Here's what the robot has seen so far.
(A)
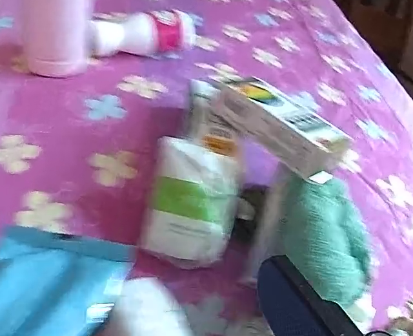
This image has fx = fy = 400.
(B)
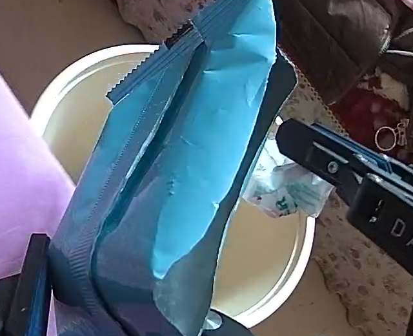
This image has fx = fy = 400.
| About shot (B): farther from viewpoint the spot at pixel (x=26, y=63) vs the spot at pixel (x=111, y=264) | spot at pixel (x=26, y=63) |
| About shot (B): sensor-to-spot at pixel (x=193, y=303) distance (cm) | 7.2 |
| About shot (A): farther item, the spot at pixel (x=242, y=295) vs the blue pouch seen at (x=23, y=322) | spot at pixel (x=242, y=295) |
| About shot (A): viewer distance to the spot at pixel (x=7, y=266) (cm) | 19.3 |
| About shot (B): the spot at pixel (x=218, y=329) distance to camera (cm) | 8.1 |
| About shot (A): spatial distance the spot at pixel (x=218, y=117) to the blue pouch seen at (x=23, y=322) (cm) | 20.9 |
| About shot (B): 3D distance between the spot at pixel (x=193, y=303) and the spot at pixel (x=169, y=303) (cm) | 0.5 |
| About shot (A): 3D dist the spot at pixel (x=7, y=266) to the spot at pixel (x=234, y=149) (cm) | 17.7 |
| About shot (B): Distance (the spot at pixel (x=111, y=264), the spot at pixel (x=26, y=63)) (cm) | 75.2 |
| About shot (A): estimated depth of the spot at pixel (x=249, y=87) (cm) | 30.7 |
